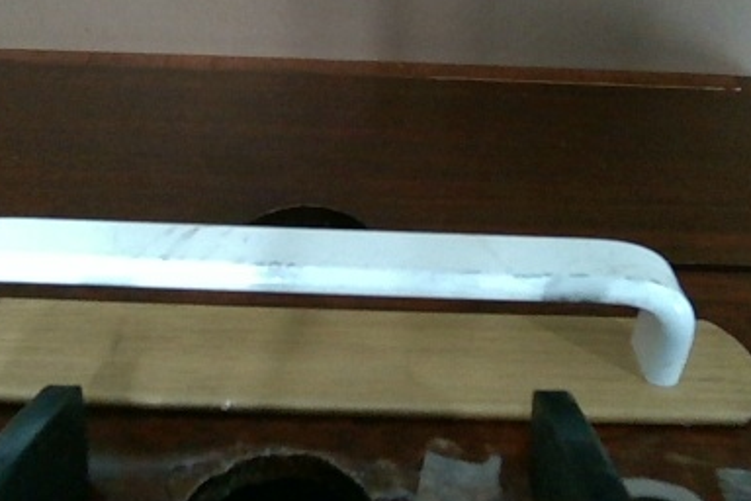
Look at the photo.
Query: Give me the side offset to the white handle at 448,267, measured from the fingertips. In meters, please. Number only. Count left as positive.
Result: -0.028
